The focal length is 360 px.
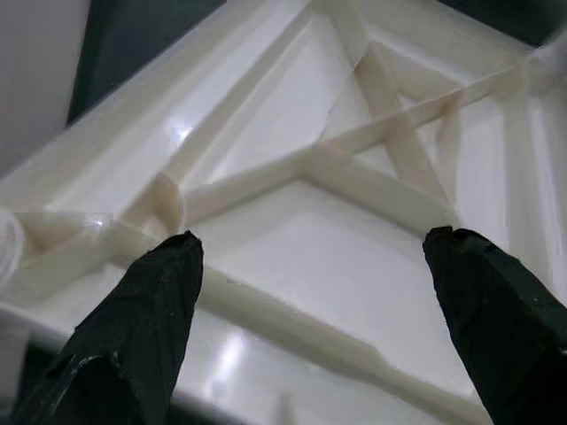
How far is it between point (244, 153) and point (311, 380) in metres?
0.131

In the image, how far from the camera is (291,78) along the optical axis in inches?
10.39

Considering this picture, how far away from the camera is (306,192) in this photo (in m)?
0.215

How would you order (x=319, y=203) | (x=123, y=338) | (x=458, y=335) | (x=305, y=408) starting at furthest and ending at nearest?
(x=319, y=203), (x=305, y=408), (x=458, y=335), (x=123, y=338)

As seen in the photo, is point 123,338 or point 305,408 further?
point 305,408

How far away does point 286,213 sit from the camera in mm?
202

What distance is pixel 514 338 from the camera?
0.067 metres

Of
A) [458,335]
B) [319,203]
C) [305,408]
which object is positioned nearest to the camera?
[458,335]

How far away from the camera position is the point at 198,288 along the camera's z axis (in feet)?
0.328

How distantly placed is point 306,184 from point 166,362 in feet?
0.517

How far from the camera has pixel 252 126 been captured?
232 mm

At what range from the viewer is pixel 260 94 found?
248mm

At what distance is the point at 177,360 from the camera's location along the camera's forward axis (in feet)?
0.260

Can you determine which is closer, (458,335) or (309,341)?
(458,335)

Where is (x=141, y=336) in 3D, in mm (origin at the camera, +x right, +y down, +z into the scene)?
(-26, 23, 63)

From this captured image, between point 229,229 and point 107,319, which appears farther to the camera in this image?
point 229,229

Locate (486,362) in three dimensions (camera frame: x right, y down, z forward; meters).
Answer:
(0.042, 0.032, 0.074)

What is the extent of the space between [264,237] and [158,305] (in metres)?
0.121

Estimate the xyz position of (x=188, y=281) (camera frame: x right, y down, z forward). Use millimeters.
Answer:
(-25, 18, 91)

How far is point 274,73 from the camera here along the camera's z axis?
0.860 ft

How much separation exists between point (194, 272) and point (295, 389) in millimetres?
91
